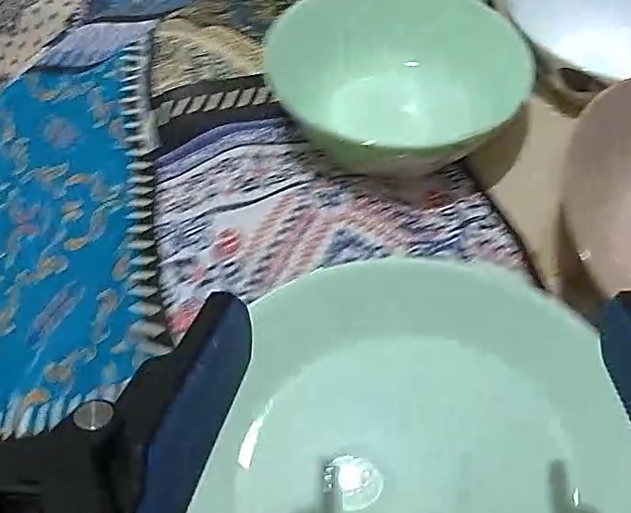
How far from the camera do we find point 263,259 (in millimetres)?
265

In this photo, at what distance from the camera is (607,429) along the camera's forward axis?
0.640 feet

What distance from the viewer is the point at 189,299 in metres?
0.26

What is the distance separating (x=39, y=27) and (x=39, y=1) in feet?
0.11

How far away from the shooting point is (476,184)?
0.29m

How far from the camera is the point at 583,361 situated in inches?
8.18

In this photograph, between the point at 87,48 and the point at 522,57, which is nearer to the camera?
the point at 522,57

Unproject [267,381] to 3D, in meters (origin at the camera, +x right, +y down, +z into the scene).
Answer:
(-0.021, 0.051, 0.229)

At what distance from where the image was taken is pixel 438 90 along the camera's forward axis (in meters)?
0.32

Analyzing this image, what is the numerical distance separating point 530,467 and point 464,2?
0.26 m

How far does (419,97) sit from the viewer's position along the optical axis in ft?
1.06

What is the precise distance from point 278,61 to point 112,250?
0.13 metres

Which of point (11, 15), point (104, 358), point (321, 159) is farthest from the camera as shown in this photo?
point (11, 15)

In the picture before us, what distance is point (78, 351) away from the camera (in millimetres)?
265

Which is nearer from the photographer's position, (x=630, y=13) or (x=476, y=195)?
(x=476, y=195)

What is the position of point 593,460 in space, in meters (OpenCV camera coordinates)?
(0.103, 0.084, 0.194)

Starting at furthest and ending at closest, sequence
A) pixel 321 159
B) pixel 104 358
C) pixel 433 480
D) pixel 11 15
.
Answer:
pixel 11 15 → pixel 321 159 → pixel 104 358 → pixel 433 480

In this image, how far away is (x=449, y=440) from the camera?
0.22m

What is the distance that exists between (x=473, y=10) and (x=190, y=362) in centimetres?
29.1

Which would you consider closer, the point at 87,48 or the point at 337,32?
the point at 337,32

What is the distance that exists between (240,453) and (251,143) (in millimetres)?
164

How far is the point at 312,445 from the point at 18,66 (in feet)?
1.66

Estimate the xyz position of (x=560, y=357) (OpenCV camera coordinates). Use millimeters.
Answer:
(96, 44, 213)
